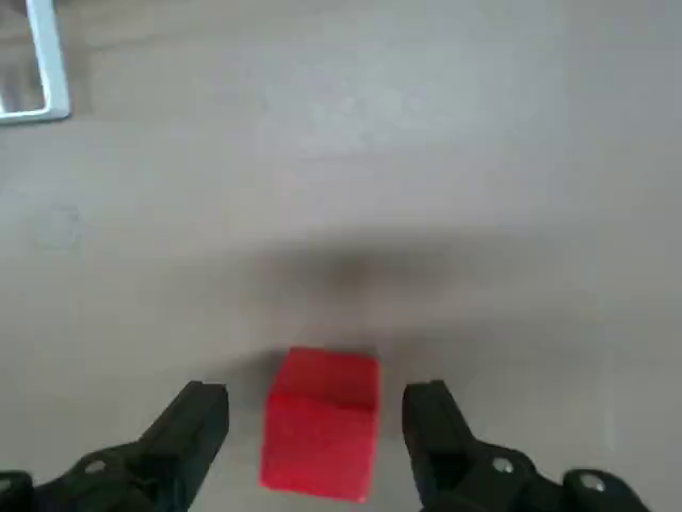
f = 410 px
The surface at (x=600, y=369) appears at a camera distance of 21.2 cm.
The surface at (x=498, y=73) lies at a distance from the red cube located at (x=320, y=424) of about 17.5 cm.
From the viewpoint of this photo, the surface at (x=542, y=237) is 20.2 cm away.
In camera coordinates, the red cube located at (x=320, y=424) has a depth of 16.6 cm.
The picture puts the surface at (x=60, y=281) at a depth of 22.3 cm.
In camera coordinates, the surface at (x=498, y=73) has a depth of 19.1 cm.
